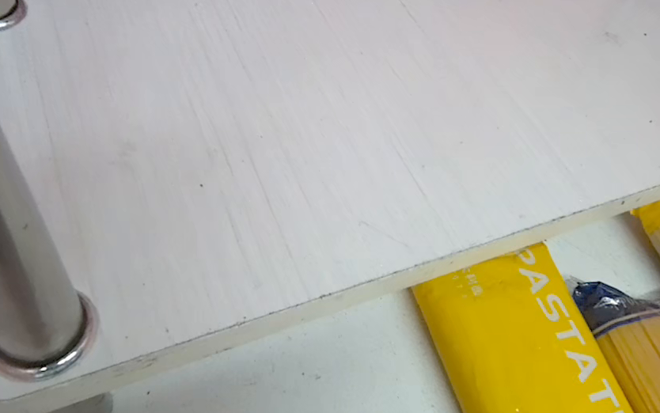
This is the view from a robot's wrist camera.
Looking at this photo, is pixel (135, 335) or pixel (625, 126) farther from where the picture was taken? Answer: Pixel (625, 126)
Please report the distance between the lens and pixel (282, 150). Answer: 23.8 cm
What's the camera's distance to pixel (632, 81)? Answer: 32.6 cm
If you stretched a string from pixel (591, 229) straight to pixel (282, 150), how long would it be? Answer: 21.8 cm
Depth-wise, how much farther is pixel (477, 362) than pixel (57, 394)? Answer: 7.1 cm
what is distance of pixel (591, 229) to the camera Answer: 33.6 cm
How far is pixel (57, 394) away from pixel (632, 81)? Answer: 34.1 cm
